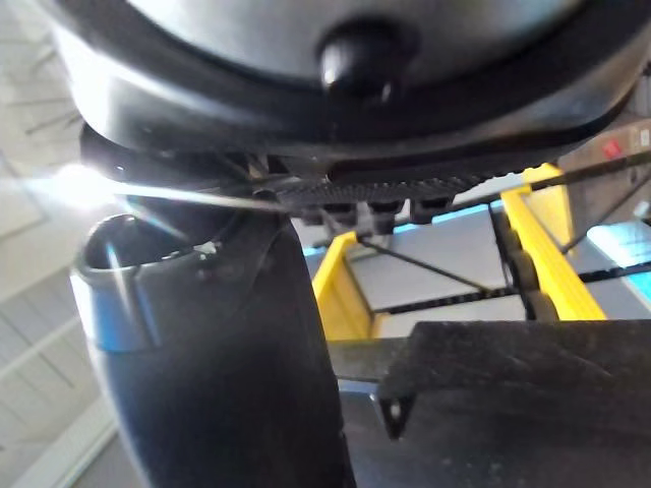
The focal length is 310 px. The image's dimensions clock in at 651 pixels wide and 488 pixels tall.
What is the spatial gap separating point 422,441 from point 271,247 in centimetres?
5.5

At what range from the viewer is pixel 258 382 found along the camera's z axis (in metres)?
0.069

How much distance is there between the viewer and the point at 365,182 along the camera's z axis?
0.197 feet

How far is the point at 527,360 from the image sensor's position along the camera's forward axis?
66 millimetres

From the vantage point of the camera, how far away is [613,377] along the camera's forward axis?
0.323 feet

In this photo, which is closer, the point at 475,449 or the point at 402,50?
the point at 402,50

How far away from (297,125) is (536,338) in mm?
74

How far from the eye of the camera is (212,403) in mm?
68

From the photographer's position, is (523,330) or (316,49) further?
(523,330)

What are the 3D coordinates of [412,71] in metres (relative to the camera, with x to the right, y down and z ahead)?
(0.011, -0.024, 0.042)

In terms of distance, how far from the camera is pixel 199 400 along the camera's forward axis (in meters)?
0.067

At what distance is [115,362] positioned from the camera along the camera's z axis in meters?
0.057

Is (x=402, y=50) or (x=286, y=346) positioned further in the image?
(x=286, y=346)

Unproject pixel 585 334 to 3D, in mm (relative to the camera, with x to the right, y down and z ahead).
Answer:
(80, 27, 96)

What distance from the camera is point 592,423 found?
0.083 metres

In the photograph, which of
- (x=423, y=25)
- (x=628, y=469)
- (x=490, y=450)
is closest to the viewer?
(x=423, y=25)

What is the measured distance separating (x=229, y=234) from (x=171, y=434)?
4.5cm

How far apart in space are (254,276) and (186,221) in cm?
1.8

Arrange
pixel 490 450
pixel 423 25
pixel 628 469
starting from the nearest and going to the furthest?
pixel 423 25
pixel 490 450
pixel 628 469

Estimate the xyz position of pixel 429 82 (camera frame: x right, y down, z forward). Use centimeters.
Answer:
(1.4, -2.4, 4.4)

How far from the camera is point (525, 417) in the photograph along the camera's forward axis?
6.0 centimetres

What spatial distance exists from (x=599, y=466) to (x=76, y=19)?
0.146 m
